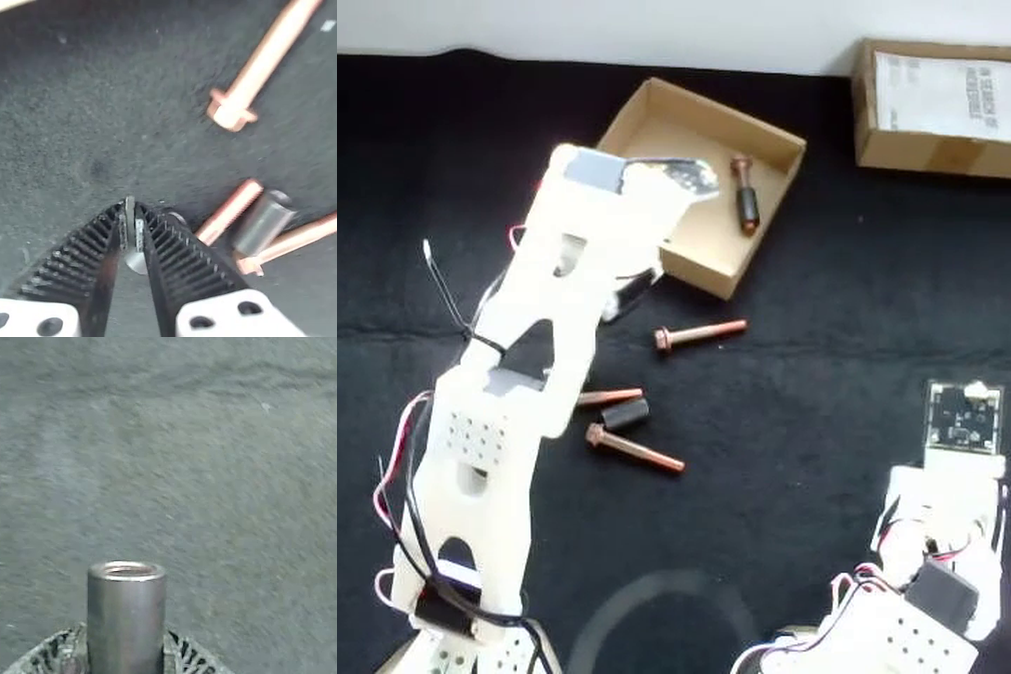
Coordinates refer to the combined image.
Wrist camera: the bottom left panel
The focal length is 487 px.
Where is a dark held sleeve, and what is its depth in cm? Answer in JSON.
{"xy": [126, 620], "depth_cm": 11.6}
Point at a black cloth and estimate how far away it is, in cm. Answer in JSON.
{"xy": [280, 468], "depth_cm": 19.8}
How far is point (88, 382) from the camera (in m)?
0.18
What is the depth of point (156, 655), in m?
0.12
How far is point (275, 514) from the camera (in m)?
0.19
